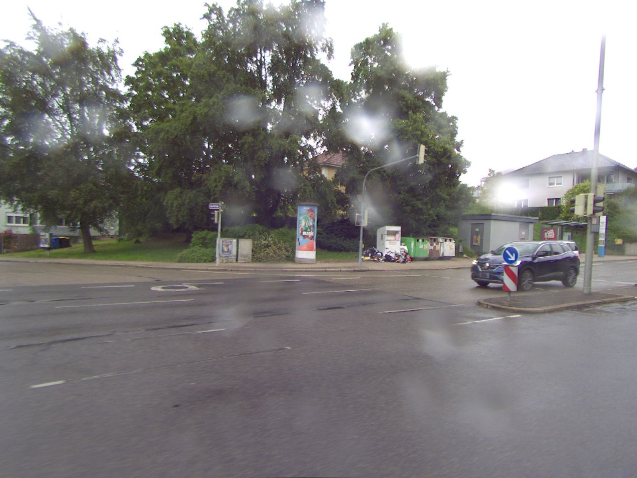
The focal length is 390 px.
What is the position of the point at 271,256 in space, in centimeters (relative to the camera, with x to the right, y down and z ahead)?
(-278, 99, 2316)

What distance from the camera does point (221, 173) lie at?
2262 centimetres

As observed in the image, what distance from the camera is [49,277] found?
43.4 ft

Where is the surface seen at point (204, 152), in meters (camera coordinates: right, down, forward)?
(-8.51, -6.21, 29.17)

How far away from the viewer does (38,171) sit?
30.3 m

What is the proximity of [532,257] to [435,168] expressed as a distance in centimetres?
2122

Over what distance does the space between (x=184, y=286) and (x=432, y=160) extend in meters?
20.9

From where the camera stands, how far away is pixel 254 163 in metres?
23.5

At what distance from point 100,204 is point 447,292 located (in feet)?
82.3

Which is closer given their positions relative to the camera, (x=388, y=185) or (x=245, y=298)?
(x=245, y=298)

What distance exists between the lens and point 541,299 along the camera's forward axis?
31.0 ft

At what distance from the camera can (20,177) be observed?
29417 mm

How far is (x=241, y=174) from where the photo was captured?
22.6 m

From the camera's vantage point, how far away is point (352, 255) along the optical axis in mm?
26314

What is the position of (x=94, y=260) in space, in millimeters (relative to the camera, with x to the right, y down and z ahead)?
(-13171, 1226, 22790)

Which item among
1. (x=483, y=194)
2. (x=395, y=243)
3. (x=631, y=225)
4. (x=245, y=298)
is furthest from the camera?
(x=483, y=194)

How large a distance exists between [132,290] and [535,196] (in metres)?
57.4

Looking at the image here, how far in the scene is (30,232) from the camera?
37682 millimetres

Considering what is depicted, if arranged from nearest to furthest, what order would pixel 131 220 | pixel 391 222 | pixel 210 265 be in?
1. pixel 210 265
2. pixel 391 222
3. pixel 131 220

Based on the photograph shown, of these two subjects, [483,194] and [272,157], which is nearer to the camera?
[272,157]

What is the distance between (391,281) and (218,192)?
39.2 feet

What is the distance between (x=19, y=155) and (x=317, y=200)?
62.4 feet

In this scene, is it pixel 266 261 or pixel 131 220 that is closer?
pixel 266 261
